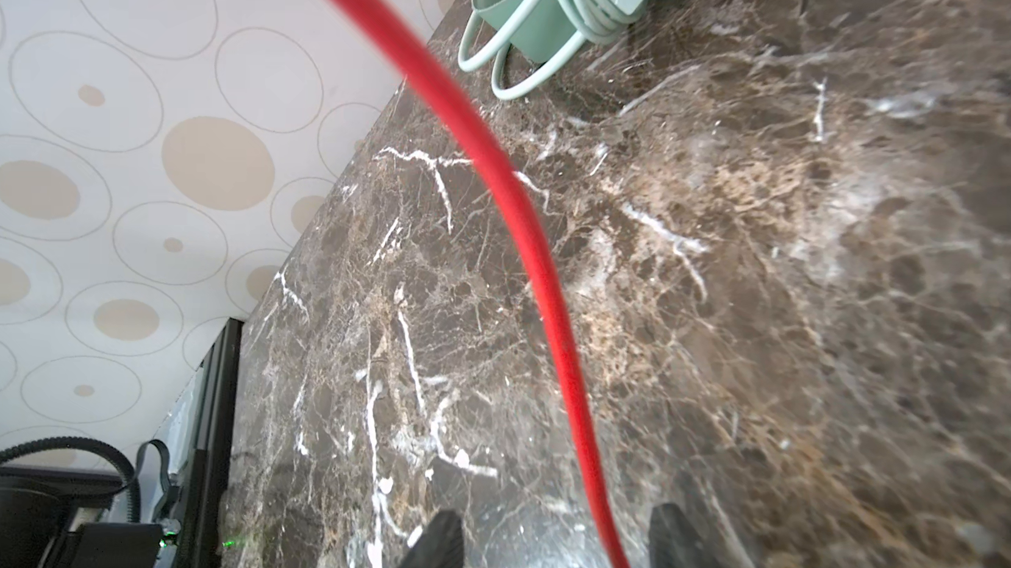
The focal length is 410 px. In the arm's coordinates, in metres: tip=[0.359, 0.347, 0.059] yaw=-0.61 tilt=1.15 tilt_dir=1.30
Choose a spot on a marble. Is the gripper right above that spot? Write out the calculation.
Marble: pixel (832, 180)
Going straight down, the gripper lands at: (642, 537)
Offset right in the image ~ 0.080 m
Offset up in the image ~ 0.089 m
Image right, in the arm's axes = (cos(yaw), sin(yaw)) = (cos(-0.61), sin(-0.61)) = (0.820, -0.573)
Image up, in the arm's axes = (-sin(yaw), cos(yaw)) = (0.573, 0.820)
Move = offset right * image right + offset up * image up = 0.080 * (0.820, -0.573) + 0.089 * (0.573, 0.820) = (0.117, 0.027) m
New position = tip + move = (0.359, 0.347) + (0.117, 0.027) = (0.476, 0.374) m
Distance to move = sqrt(0.117**2 + 0.027**2) = 0.120 m
Lined up (within 0.02 m)? 0.120 >= 0.02, so no
